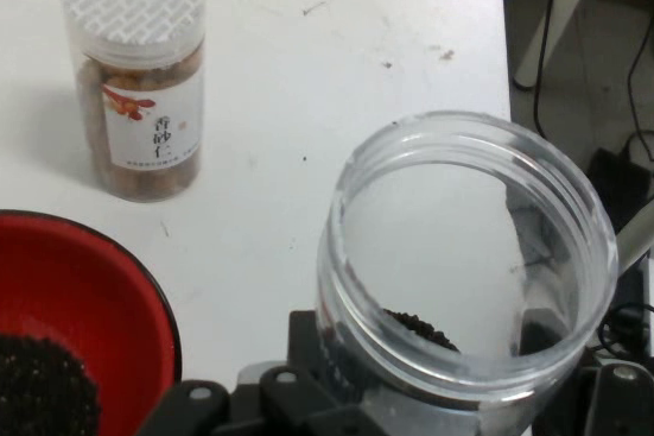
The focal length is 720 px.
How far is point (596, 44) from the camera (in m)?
1.39
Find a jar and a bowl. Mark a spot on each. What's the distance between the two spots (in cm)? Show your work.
Jar: pixel (137, 31), depth ≈ 31.5 cm
Bowl: pixel (13, 272), depth ≈ 34.3 cm
Difference across the image ≈ 12.4 cm
Depth difference = 34.3 - 31.5 = 2.8 cm
Straight-line distance = √(difference across the image² + depth difference²) = √(12.4² + 2.8²) = 12.7 cm
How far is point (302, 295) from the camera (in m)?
0.40
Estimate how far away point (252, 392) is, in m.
0.15
